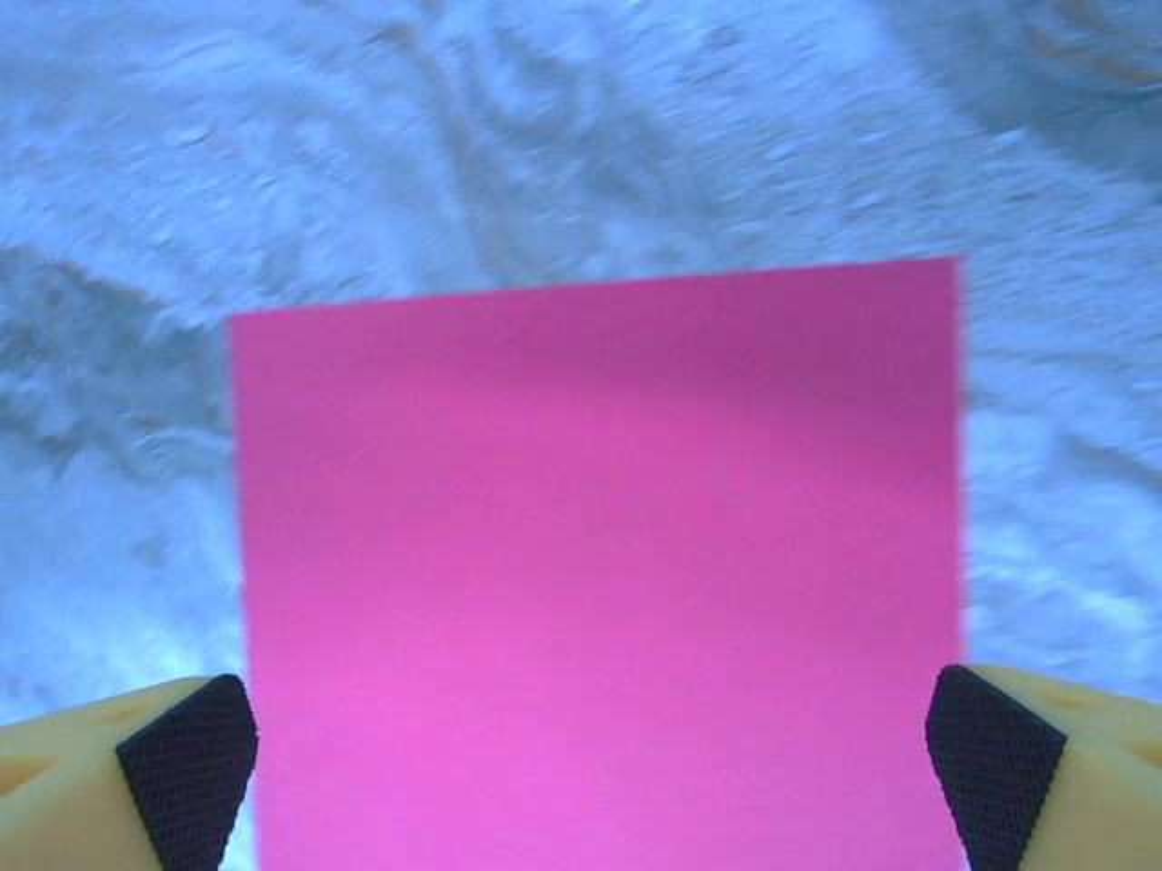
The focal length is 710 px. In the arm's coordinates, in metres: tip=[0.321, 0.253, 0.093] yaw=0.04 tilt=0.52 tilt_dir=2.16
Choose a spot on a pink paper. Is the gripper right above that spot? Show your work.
Pink paper: at (600, 552)
Where the gripper would land: (687, 581)
Offset right in the picture ~ -0.022 m
Offset up in the picture ~ 0.007 m
Picture right, in the arm's axes = (cos(yaw), sin(yaw)) = (cos(0.04), sin(0.04)) = (0.999, 0.040)
Picture up, in the arm's axes = (-sin(yaw), cos(yaw)) = (-0.040, 0.999)
Move = offset right * picture right + offset up * picture up = -0.022 * (0.999, 0.040) + 0.007 * (-0.040, 0.999) = (-0.022, 0.006) m
Goal = tip + move = (0.321, 0.253) + (-0.022, 0.006) = (0.299, 0.259) m
Length of the move = sqrt((-0.022)**2 + 0.006**2) = 0.023 m
Lined up (within 0.02 m)? 0.023 >= 0.02, so no
